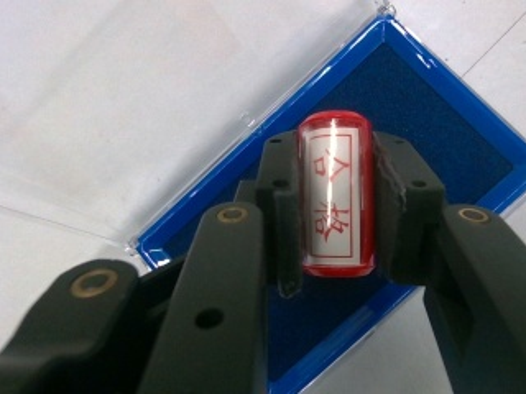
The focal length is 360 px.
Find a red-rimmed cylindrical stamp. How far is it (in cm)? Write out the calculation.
Position in the image: (334, 133)
Endpoints: (334, 112), (338, 276)
Apparent size = sqrt((338 - 334)**2 + (276 - 112)**2) = 164 px
Actual size ~ 4.8 cm
Depth = focal length * actual size / apparent size = 360 * 4.8 / 164 = 10.5 cm
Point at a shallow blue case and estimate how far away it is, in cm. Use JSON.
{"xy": [382, 79], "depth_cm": 13.3}
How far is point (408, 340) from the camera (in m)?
0.14
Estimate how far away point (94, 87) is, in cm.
16.3
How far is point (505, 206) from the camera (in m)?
0.12
